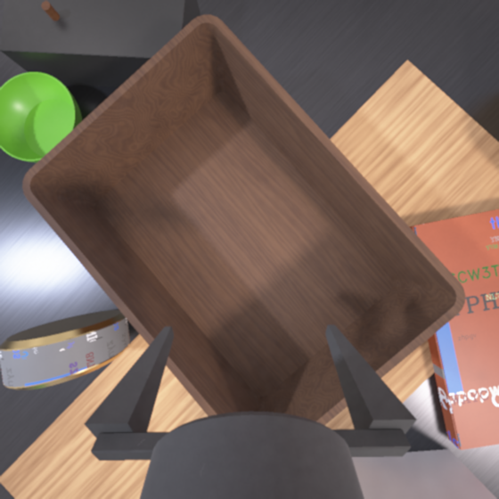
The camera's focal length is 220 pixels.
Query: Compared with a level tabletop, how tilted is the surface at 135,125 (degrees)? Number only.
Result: 90
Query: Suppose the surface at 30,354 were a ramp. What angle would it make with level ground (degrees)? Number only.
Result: 9
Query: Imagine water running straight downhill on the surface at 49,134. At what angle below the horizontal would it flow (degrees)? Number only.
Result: 0
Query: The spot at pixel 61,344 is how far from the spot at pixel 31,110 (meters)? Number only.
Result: 0.26
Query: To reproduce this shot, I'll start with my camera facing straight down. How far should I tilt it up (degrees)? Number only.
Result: 2
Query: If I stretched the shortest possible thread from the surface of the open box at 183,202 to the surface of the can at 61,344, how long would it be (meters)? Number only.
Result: 0.03
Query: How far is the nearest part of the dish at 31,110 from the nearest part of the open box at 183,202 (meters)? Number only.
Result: 0.05
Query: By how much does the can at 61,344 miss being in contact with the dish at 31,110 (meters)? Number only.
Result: 0.16
